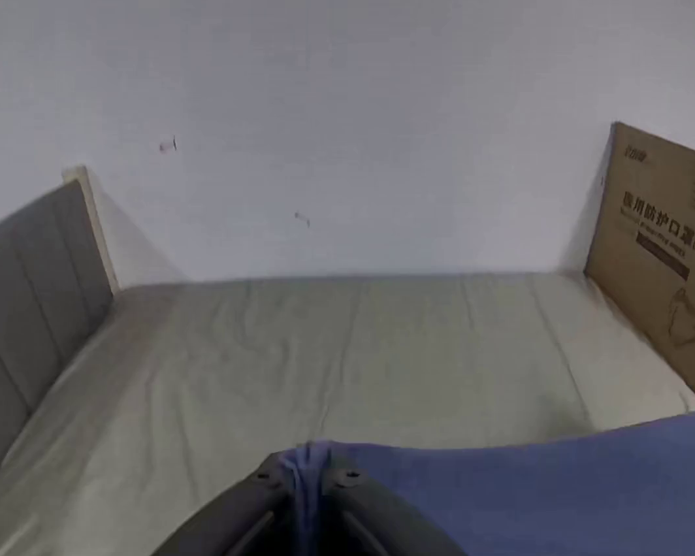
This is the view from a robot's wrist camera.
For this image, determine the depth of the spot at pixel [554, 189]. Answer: The camera is 0.970 meters from the spot at pixel [554, 189].
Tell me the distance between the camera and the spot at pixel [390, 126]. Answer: The camera is 0.867 meters from the spot at pixel [390, 126].
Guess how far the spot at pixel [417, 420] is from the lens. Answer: Maybe 0.589 meters.
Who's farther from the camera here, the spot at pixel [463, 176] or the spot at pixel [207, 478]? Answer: The spot at pixel [463, 176] lies farther out.
